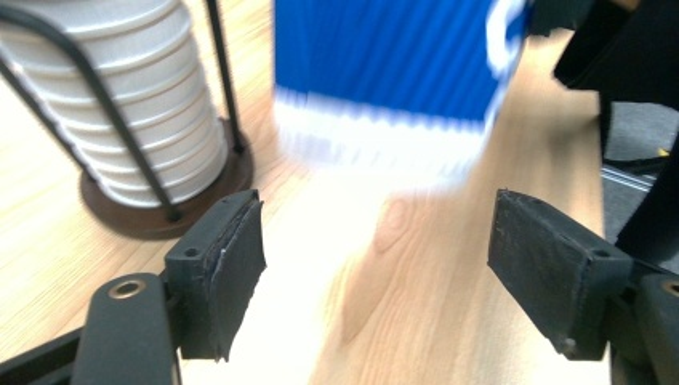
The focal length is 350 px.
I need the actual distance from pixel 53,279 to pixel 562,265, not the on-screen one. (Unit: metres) About 0.235 m
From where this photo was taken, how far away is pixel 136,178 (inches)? About 7.4 in
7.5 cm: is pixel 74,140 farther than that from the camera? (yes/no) Yes
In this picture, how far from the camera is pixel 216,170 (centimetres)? About 22.0 cm
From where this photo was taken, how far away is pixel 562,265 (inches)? About 2.8 in
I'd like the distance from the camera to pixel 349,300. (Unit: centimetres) About 19.1 cm
